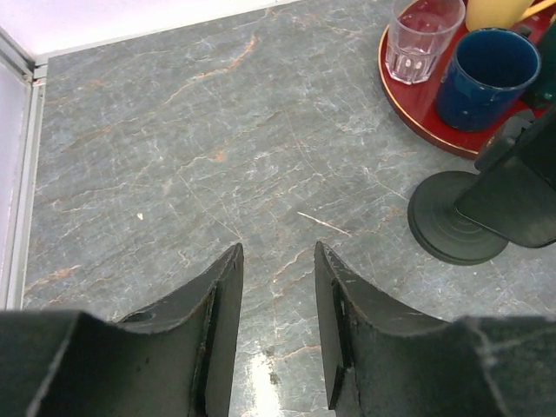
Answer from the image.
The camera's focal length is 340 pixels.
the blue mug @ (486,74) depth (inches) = 16.5
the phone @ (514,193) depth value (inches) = 9.1
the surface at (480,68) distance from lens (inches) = 16.3
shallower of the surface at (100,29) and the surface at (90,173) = surface at (90,173)
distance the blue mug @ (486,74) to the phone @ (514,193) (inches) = 10.3
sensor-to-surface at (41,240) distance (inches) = 17.0
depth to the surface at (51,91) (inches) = 20.9
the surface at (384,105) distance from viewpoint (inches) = 18.1
